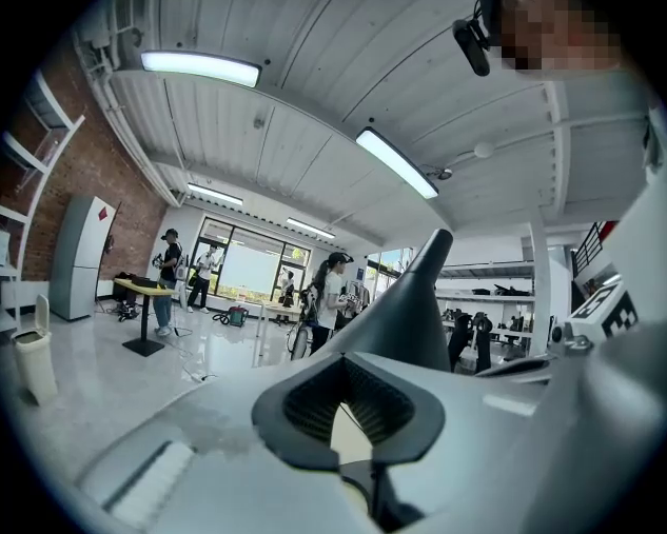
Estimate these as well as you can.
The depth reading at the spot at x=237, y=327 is 2.72 metres.
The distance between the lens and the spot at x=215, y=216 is 3.44 metres.
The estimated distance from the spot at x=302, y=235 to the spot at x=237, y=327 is 2.82 metres.
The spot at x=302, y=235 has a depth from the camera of 4.37 metres.
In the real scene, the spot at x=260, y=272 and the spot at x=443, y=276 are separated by 4.12 metres, point to point.
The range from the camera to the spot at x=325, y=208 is 2.87 metres.
